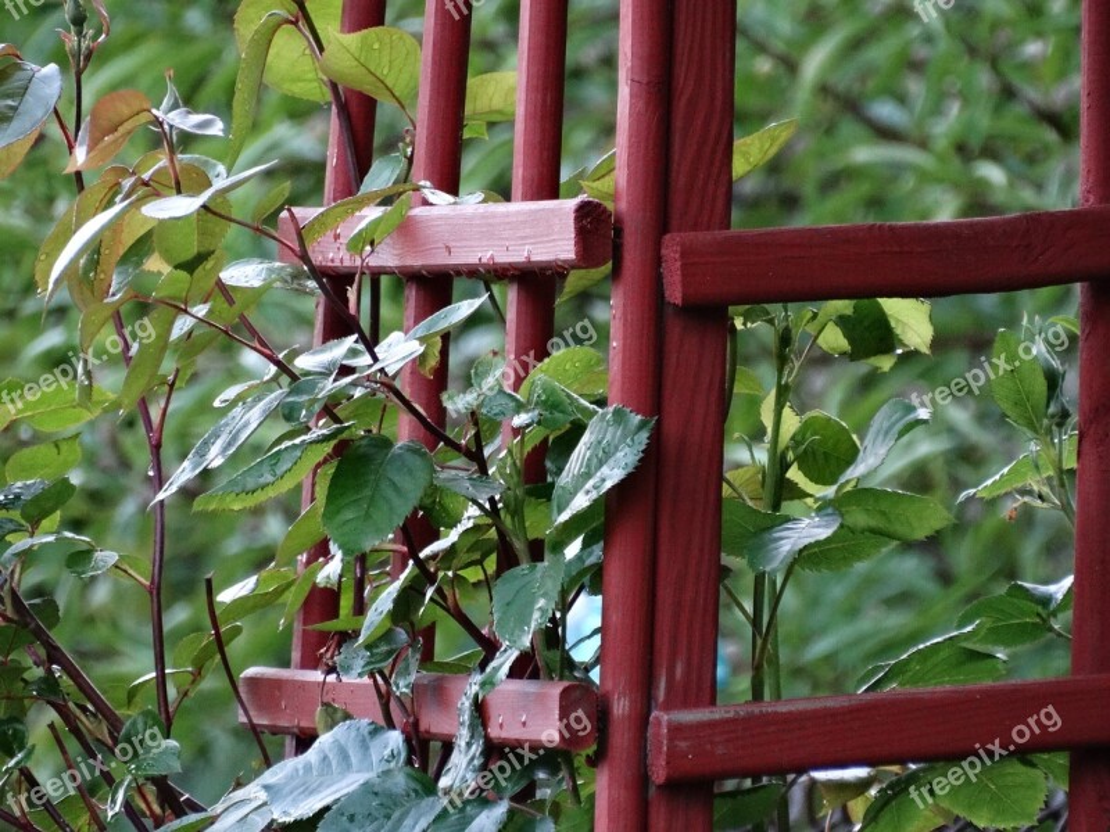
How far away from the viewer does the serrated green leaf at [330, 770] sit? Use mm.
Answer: 981 millimetres
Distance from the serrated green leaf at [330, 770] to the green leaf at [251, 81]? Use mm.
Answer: 327 millimetres
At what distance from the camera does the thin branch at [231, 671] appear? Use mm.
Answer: 1097 millimetres
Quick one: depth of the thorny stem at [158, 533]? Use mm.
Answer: 1111 millimetres
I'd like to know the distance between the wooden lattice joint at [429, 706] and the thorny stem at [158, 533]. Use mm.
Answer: 178 millimetres
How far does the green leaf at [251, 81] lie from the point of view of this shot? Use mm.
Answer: 1042 millimetres
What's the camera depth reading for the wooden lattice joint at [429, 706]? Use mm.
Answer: 1038 millimetres
